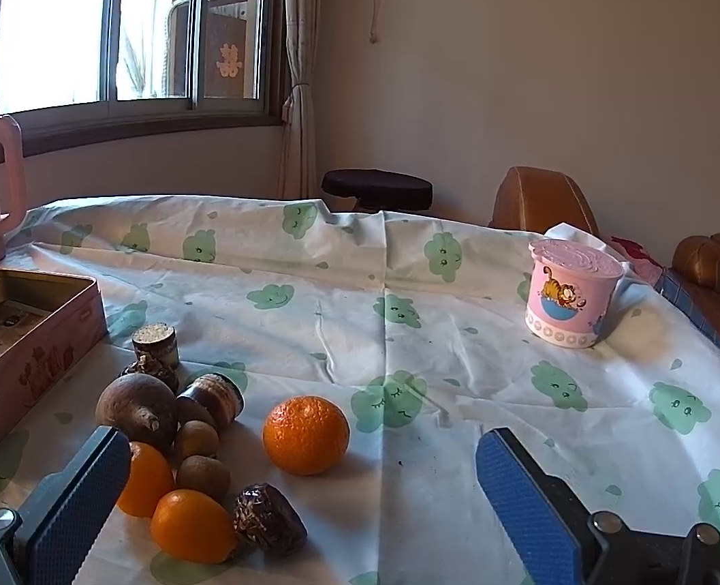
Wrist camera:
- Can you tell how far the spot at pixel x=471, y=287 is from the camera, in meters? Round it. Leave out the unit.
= 0.46
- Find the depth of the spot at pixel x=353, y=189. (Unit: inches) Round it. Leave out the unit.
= 82
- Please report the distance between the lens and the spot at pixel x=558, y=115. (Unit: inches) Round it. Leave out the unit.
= 82
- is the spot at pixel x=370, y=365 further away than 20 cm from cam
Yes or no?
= Yes.
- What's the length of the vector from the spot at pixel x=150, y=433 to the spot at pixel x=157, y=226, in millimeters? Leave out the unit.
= 367
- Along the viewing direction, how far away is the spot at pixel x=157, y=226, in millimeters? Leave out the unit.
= 476
